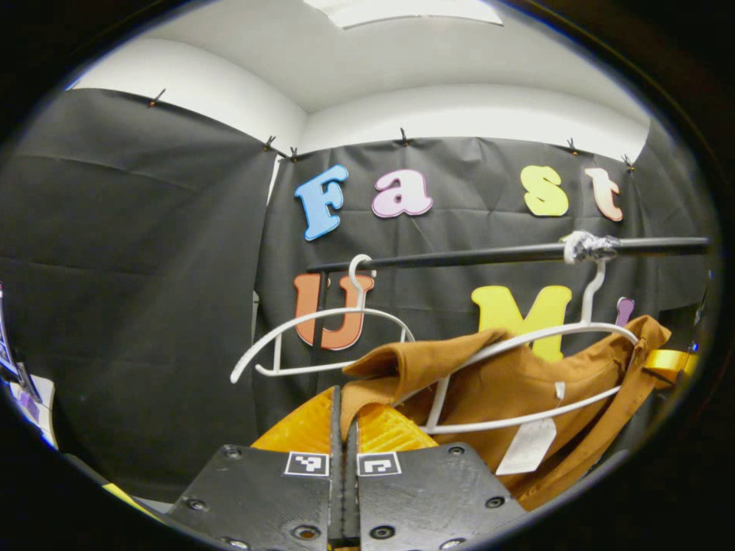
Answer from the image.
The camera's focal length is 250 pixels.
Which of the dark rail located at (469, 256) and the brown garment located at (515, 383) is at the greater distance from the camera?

the dark rail

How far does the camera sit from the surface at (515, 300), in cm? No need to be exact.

approximately 64 cm

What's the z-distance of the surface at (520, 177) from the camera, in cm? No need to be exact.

approximately 70 cm

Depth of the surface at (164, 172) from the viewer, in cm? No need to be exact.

approximately 51 cm

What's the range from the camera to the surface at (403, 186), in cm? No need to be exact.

approximately 86 cm

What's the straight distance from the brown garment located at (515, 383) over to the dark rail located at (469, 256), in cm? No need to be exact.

approximately 15 cm

